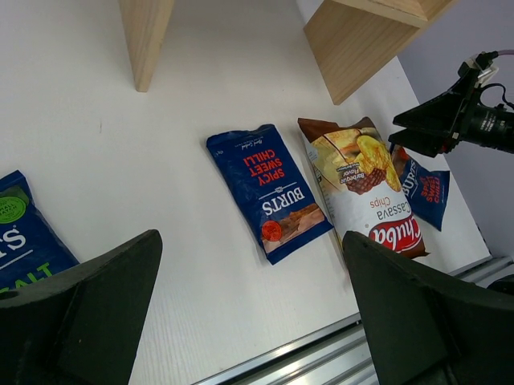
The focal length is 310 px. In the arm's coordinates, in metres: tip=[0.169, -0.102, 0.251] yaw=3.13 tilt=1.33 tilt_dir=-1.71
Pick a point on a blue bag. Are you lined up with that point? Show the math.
Blue bag: at (271, 194)
Where the gripper would land if lowered straight down: (153, 293)
Error right in the picture ≈ 0.138 m
Error up in the picture ≈ 0.142 m
Picture right, in the arm's axes = (cos(yaw), sin(yaw)) = (cos(3.13), sin(3.13)) = (-1.000, 0.012)
Picture up, in the arm's axes = (-sin(yaw), cos(yaw)) = (-0.012, -1.000)
Move = error right * picture right + error up * picture up = 0.138 * (-1.000, 0.012) + 0.142 * (-0.012, -1.000) = (-0.140, -0.140) m
Target = tip + move = (0.169, -0.102) + (-0.140, -0.140) = (0.029, -0.242) m
Distance to move = sqrt((-0.140)^2 + (-0.140)^2) = 0.198 m
Lined up (within 0.02 m)? 0.198 >= 0.02, so no
